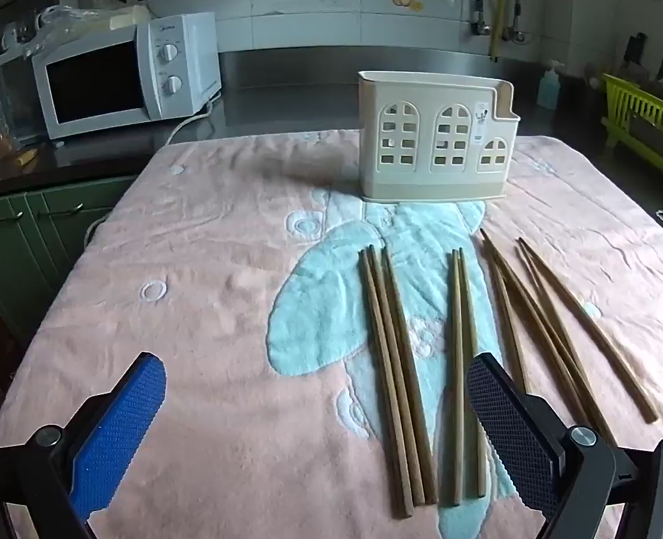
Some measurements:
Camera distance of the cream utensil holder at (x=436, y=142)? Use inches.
15.4 in

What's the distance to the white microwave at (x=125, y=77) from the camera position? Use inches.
26.5 in

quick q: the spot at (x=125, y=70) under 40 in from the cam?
yes

